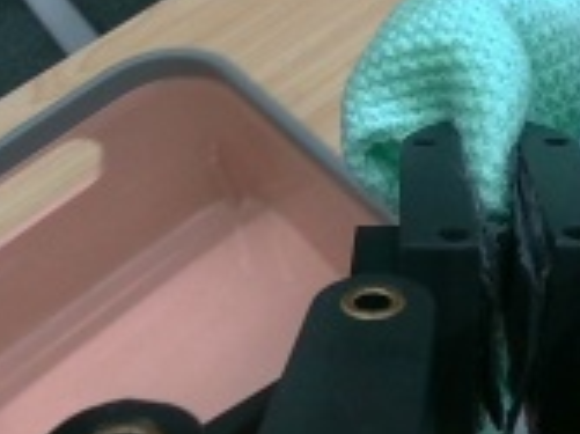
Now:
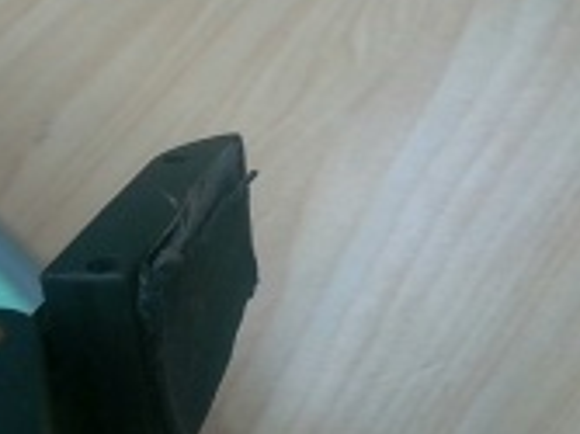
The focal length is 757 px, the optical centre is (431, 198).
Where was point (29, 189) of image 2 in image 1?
hidden
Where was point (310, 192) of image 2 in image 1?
out of view
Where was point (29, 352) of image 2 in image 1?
on the gripper
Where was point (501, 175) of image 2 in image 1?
out of view
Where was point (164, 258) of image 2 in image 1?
on the gripper
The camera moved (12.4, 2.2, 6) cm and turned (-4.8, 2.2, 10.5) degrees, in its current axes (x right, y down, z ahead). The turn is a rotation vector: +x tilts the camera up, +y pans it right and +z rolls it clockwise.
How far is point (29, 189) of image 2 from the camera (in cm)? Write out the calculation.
Match in image 1: hidden, so can't triangulate
Estimated depth ≈ 25.6 cm
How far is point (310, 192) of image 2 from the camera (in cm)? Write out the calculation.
Match in image 1: out of view, so can't triangulate
Estimated depth ≈ 23.3 cm
